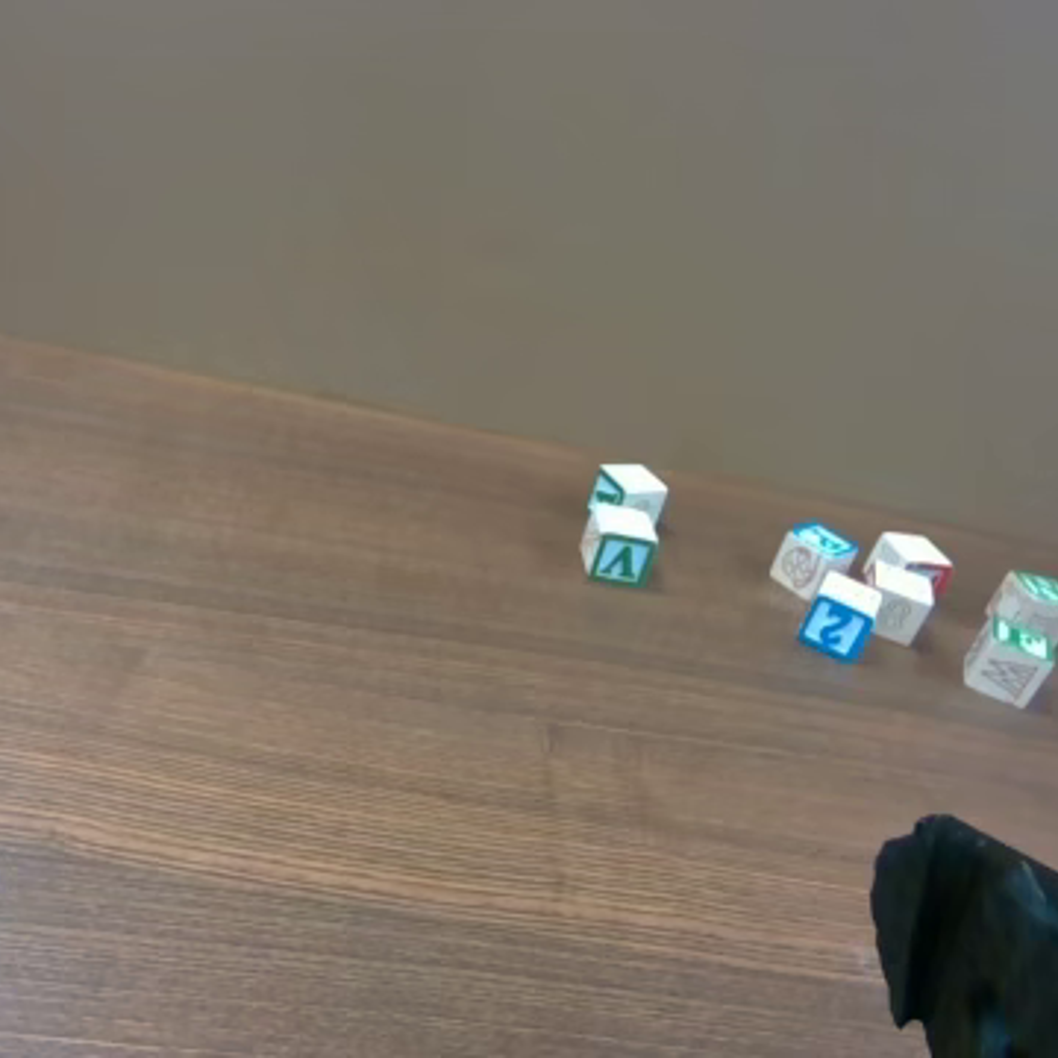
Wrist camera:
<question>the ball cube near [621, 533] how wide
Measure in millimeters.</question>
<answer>37 millimeters</answer>
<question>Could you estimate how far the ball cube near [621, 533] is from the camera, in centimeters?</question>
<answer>48.7 centimeters</answer>
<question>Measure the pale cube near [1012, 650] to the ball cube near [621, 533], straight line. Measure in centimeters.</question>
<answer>20.1 centimeters</answer>
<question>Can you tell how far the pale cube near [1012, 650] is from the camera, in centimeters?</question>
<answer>47.0 centimeters</answer>
